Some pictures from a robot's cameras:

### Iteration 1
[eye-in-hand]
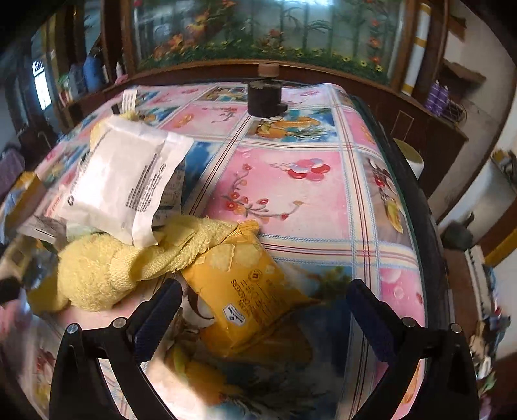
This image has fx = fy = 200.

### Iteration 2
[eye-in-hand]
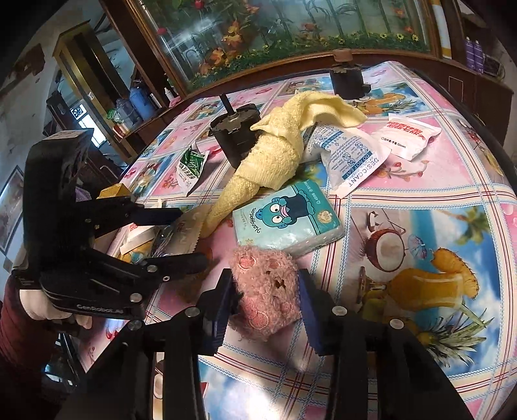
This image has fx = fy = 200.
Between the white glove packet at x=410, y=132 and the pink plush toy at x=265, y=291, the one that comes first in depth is the pink plush toy.
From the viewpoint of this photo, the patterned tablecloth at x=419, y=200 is 12.6 cm away.
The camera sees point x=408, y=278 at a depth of 10.0 cm.
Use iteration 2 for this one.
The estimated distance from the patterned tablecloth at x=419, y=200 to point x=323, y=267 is 10.0 cm.
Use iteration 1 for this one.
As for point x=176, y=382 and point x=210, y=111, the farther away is point x=210, y=111.
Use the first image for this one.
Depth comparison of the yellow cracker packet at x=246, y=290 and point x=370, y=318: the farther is the yellow cracker packet at x=246, y=290.
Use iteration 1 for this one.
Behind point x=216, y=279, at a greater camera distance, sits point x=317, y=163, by 9.6 cm.
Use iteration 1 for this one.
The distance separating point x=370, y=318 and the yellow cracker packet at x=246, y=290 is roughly 6.6 cm.
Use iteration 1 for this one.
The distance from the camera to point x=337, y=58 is 80.4 cm.
